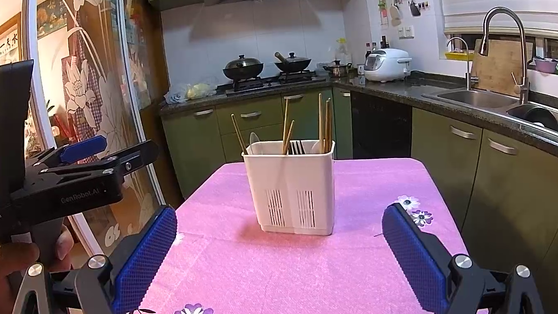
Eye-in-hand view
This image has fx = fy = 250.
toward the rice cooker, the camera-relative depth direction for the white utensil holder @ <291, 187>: farther
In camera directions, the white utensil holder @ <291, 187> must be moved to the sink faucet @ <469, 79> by 1003 millimeters right, 393 millimeters up and 641 millimeters forward.
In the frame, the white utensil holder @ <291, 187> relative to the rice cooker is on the left.
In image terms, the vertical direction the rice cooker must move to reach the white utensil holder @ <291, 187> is down.
